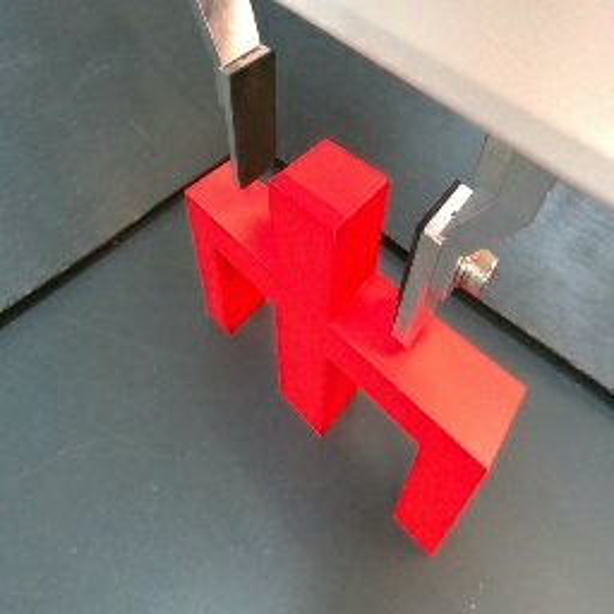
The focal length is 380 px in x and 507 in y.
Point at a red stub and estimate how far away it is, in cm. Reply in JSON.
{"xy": [308, 241], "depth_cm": 12.8}
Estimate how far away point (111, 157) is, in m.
0.257
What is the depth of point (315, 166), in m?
0.134
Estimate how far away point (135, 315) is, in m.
0.231
